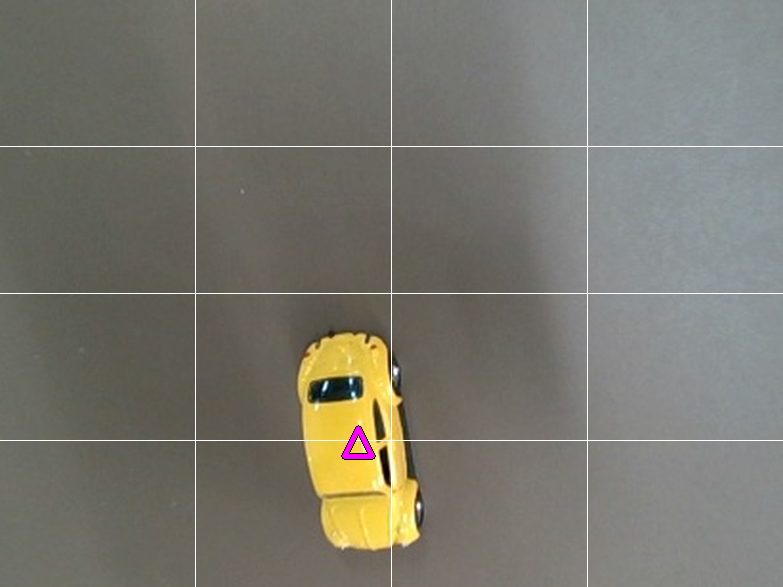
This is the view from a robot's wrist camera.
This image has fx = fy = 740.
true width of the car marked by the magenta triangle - 5 cm
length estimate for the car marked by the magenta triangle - 10 cm
